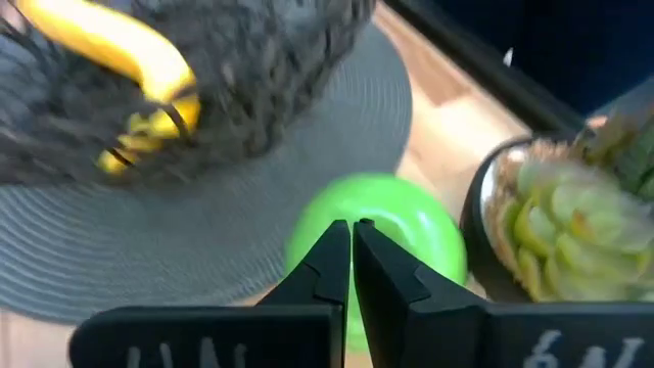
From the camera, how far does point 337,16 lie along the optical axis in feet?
0.475

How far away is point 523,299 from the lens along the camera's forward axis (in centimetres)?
14.0

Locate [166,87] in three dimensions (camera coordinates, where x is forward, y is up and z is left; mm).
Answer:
(210, 59, 102)

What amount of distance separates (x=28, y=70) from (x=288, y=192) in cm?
25.2

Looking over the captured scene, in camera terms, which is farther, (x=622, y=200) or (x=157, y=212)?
(x=157, y=212)

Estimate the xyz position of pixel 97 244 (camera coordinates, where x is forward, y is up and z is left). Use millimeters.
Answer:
(200, -39, 139)

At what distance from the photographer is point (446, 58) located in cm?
29.3

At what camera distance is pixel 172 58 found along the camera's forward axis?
8.94 inches

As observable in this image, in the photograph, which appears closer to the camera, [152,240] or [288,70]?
[288,70]

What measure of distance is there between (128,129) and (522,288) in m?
0.210

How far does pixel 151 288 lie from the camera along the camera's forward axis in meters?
0.186

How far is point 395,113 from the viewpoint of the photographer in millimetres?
256

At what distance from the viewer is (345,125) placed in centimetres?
25.1

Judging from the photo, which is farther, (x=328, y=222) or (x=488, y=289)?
(x=488, y=289)

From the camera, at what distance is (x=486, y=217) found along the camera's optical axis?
0.488ft

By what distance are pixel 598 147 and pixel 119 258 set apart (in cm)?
26.3

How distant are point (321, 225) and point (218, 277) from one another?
0.090m

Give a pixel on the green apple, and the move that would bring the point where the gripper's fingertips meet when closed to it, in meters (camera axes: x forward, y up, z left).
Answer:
[409, 220], offset (0.023, 0.003, -0.022)
